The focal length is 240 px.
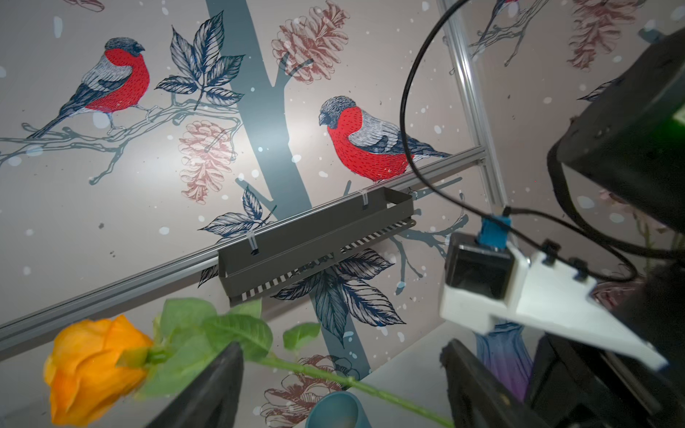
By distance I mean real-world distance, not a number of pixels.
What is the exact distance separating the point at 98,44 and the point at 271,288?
55.4cm

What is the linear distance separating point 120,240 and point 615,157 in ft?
2.185

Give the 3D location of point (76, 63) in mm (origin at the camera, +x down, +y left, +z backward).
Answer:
(-266, 500, -457)

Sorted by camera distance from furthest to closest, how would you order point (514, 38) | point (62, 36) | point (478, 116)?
point (478, 116) > point (514, 38) > point (62, 36)

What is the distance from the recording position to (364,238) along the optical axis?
499 millimetres

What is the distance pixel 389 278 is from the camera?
0.696 meters

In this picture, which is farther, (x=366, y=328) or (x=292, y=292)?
(x=366, y=328)

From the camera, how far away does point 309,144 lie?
62.3 cm

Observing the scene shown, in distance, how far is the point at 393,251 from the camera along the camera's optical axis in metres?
0.703

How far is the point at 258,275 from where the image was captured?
16.25 inches

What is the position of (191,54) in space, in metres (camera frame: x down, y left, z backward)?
(-0.325, 0.330, -0.531)

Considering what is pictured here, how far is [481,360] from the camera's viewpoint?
0.389 m

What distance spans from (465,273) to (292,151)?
1.764 ft

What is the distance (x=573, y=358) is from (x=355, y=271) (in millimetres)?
539

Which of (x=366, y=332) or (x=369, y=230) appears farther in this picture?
(x=366, y=332)

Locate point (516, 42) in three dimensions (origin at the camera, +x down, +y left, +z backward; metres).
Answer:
(-0.407, -0.441, -0.616)

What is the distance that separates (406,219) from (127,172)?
0.578 metres

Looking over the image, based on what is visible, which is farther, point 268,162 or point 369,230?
point 268,162

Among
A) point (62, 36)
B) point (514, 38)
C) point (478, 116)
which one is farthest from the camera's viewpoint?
point (478, 116)

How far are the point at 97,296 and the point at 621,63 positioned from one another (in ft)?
3.428

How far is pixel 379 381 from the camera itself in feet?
1.986

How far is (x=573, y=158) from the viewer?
0.409ft

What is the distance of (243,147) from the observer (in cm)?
56.7
